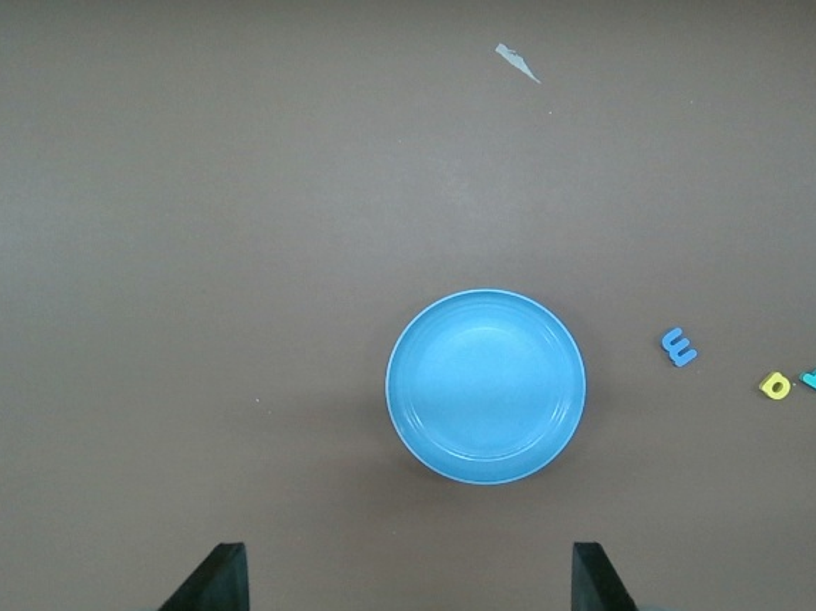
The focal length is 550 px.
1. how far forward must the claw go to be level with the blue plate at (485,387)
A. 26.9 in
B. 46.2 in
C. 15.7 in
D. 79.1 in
C
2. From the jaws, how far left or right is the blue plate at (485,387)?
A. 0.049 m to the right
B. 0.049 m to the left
A
